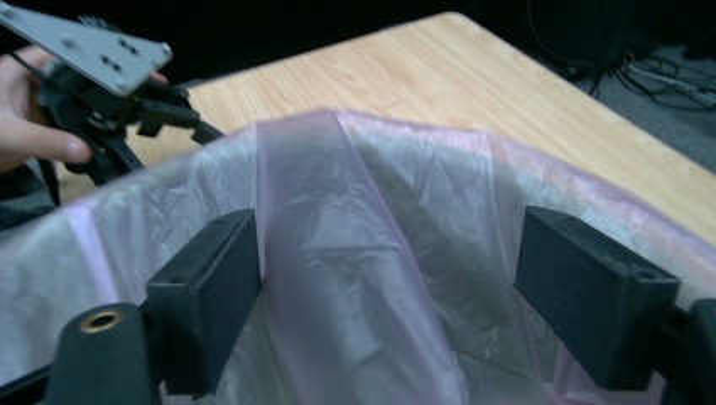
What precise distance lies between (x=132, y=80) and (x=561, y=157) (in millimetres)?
403

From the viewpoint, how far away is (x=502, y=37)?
1.563 metres

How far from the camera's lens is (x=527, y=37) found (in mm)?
1506

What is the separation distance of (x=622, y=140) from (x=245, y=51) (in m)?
1.221

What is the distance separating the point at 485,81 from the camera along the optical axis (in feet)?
1.583

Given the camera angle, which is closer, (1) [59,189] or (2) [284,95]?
(1) [59,189]

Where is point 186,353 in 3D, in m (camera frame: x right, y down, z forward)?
(-0.031, 0.027, 0.066)

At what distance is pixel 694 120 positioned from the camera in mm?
1441

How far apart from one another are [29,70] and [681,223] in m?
0.554

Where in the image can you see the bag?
[380, 194]

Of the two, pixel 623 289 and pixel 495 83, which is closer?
pixel 623 289

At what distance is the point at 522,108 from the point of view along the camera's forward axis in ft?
1.472

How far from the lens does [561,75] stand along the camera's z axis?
1574 mm

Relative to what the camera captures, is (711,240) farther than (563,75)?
No

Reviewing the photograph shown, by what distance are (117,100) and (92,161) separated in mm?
49

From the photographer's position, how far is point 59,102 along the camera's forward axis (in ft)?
0.823

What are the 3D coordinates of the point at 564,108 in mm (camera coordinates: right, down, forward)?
(256, -115, 450)

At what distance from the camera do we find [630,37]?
4.744 feet
